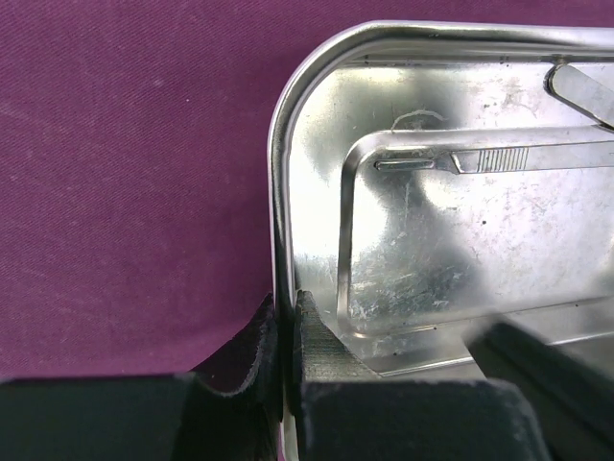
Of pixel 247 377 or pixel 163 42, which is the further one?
pixel 163 42

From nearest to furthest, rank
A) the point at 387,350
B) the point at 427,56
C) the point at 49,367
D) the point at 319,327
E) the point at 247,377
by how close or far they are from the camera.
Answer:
1. the point at 247,377
2. the point at 319,327
3. the point at 427,56
4. the point at 49,367
5. the point at 387,350

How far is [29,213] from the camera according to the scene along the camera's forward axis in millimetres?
121

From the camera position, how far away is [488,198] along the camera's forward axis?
155mm

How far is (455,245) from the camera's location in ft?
0.525

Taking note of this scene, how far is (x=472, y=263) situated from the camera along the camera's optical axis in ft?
0.544

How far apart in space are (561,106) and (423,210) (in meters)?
0.067

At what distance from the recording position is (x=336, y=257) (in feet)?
0.496

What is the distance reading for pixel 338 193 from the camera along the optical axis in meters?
0.141

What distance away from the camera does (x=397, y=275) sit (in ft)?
0.524

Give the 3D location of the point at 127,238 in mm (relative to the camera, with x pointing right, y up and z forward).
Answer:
(-66, -2, 132)

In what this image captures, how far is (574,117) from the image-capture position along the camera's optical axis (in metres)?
0.148

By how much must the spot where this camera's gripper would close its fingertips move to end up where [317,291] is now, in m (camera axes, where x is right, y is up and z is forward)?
(0.010, 0.000, 0.007)

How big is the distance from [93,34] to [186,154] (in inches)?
1.63

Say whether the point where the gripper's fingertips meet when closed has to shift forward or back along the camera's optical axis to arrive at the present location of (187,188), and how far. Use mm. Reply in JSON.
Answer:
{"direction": "back", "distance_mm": 19}

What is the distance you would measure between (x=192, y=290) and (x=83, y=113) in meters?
0.071

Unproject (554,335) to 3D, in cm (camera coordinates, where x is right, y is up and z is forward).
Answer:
(12.5, -5.3, 19.1)

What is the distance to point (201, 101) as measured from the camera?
12.0 centimetres

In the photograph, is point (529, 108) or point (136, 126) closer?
point (136, 126)

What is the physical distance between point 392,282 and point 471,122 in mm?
71

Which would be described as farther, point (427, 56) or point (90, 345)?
point (90, 345)

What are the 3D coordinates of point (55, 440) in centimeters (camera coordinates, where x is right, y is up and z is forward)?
(-2.1, -1.7, 3.0)

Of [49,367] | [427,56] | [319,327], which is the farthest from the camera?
[49,367]

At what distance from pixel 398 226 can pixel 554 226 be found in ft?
0.252

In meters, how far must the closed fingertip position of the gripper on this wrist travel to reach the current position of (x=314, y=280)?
0.011

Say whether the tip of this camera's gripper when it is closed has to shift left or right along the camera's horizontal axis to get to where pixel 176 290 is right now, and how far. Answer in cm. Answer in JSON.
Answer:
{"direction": "left", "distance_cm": 4.5}

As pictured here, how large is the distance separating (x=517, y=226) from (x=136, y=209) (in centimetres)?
15.5
